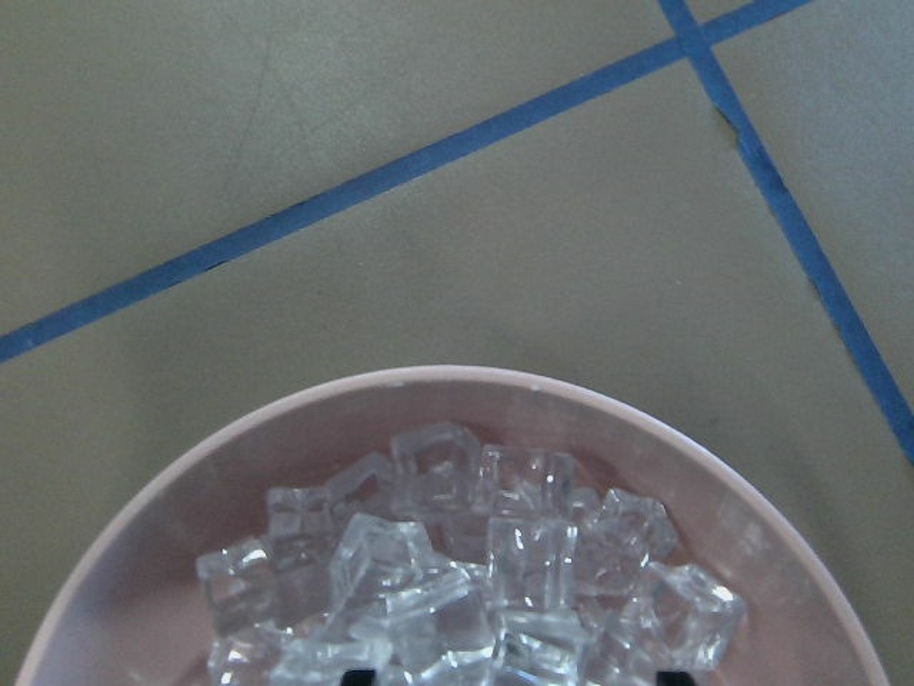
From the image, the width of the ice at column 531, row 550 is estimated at 2 cm.
